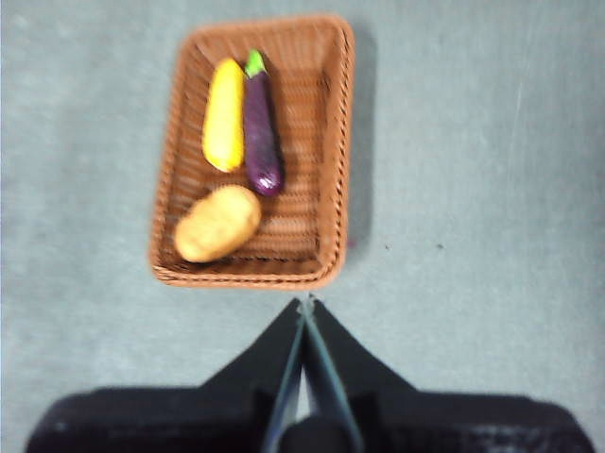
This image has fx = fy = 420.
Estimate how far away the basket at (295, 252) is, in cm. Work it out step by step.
Physical size ~ 18.8 cm
Edges: (165, 147), (348, 154)
Apparent size = sqrt((348 - 165)**2 + (154 - 147)**2) = 183 px
Depth = focal length * physical size / apparent size = 420 * 18.8 / 183 = 43.1 cm
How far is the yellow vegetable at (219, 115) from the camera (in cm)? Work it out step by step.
Physical size ~ 4.0 cm
Edges: (205, 115), (242, 115)
Apparent size = 242 - 205 = 37 px
Depth = focal length * physical size / apparent size = 420 * 4.0 / 37 = 45.4 cm
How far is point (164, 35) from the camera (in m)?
0.559
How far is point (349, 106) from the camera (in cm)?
42.3
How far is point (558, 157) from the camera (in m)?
0.431
